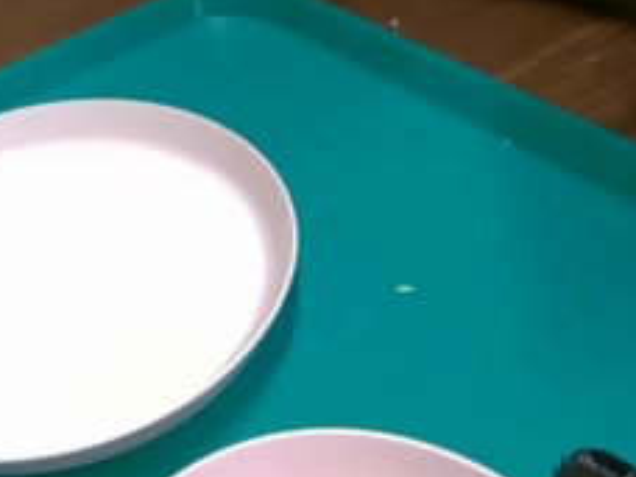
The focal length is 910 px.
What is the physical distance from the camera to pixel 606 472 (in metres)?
0.10

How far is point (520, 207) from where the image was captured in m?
0.37

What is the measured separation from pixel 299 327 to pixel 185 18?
0.739 feet

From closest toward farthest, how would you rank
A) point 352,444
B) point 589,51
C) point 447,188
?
point 352,444 → point 447,188 → point 589,51

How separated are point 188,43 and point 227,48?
0.070ft

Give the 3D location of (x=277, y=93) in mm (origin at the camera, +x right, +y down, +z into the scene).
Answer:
(-20, -68, 430)

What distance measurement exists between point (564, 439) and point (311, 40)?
0.24 m

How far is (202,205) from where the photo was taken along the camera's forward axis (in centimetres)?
36.0

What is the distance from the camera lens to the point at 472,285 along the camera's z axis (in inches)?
13.29

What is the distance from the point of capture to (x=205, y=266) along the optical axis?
13.23 inches

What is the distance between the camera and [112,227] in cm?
35.3

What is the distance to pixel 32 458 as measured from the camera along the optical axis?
10.08 inches

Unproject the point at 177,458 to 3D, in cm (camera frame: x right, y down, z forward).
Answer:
(-4.4, 6.8, 28.1)

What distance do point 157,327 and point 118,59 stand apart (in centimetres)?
19.2

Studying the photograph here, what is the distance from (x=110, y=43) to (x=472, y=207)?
0.675ft

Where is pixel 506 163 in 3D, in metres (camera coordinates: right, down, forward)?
(0.073, -0.031, 0.389)

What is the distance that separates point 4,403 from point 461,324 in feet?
0.51

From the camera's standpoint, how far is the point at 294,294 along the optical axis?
0.33 m

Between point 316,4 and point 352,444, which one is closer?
point 352,444

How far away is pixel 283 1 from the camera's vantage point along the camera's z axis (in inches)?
18.70

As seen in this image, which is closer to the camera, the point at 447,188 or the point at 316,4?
the point at 447,188

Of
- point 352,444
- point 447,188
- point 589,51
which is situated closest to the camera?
point 352,444

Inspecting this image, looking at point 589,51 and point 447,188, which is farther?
point 589,51
